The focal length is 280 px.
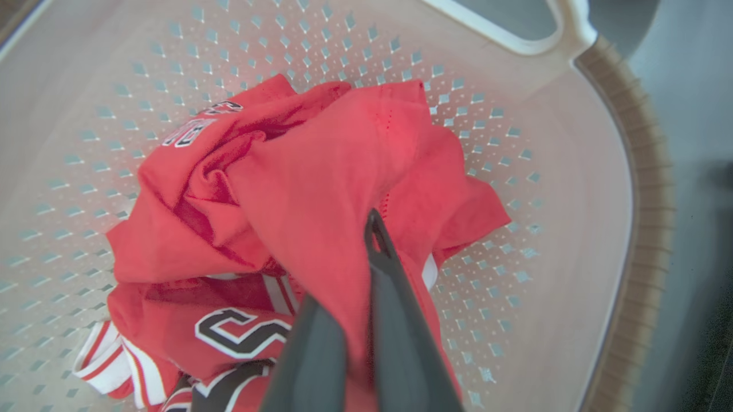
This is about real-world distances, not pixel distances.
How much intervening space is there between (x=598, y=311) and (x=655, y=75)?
1.133 ft

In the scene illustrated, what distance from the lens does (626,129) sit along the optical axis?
0.10 metres

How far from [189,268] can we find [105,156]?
3.06 inches

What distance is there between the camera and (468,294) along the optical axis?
0.16 m

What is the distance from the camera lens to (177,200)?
13.5 centimetres

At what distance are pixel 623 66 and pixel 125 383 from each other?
11.62 inches

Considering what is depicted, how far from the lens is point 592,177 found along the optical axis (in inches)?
4.22

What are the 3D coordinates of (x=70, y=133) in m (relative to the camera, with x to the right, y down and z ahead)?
(-0.136, -0.029, 0.121)

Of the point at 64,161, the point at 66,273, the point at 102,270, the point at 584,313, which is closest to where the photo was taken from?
the point at 584,313

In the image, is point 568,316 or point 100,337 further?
point 100,337

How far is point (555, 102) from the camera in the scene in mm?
112

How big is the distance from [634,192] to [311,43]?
0.549 feet

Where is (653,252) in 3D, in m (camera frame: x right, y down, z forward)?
(0.091, 0.018, 0.085)

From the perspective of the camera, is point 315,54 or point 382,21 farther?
point 315,54

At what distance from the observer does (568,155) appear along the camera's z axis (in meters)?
0.12

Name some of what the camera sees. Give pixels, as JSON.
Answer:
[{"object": "red clothing", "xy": [321, 172]}]

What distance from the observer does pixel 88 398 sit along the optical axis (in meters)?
0.15

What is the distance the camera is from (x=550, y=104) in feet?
0.38
